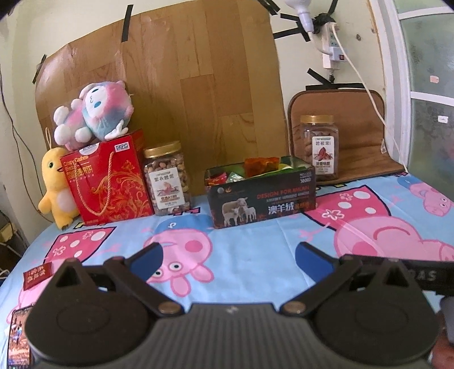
With the camera turning leftward, would whatever is at the centre of the current view leave the shot later or earlier than the squarish jar located at (319, 148)?
a: earlier
b: later
b
Sliding the round nut jar located at (167, 179) toward the squarish jar located at (319, 148)? Push it left or right, as the camera sees it?
a: right
b: left
a
